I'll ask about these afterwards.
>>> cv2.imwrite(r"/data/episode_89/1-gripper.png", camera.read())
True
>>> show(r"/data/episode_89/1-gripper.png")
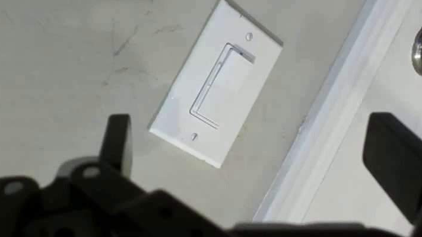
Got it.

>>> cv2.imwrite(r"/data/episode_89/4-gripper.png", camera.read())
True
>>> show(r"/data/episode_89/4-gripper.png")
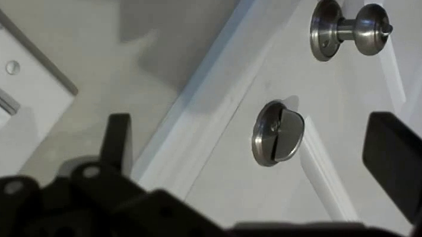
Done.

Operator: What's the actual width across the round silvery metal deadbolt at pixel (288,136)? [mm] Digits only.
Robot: 47
